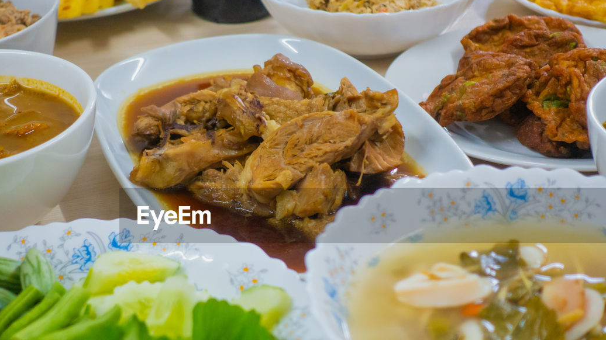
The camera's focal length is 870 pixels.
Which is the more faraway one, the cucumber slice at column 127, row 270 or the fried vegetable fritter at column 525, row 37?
fried vegetable fritter
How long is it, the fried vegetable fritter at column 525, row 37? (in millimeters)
86
